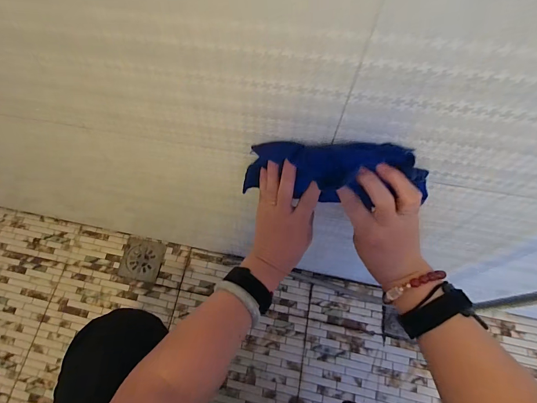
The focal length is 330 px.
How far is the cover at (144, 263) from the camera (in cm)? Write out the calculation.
Opposite edges: (147, 239), (136, 280)
Real size ≈ 10.6 cm
Size in pixels = √((147 - 136)² + (280 - 239)²) = 42 px
Distance = focal length × real size / size in pixels = 330 × 10.6 / 42 = 83.3 cm
